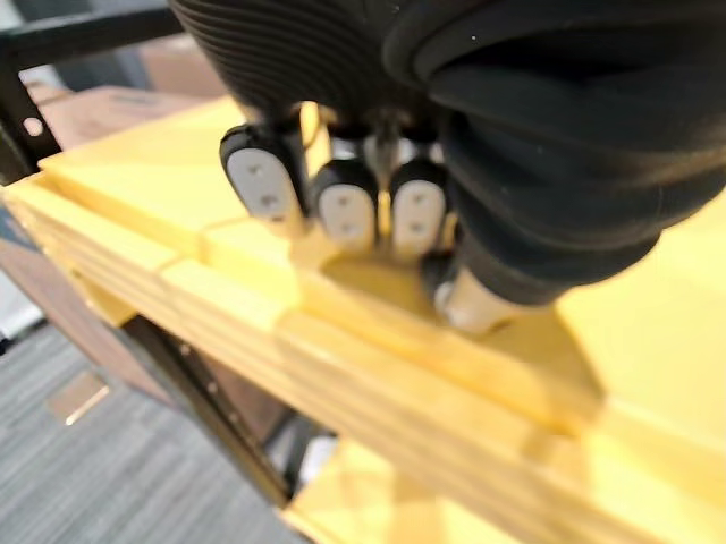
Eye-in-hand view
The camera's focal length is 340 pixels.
Judging by eye, the surface at 548,425 is 90 mm from the camera.
The distance separating the surface at 305,178 and the surface at 633,359 is roughly 99 mm.
Judging by eye, the surface at 256,73 is 70 mm from the camera.
Judging by eye, the surface at 571,334 is 94 mm from the camera.
The surface at 72,179 is at a depth of 162 mm.
The camera is separated from the surface at 669,481 by 84 mm.
From where the picture was taken, the surface at 305,178 is about 94 mm away.
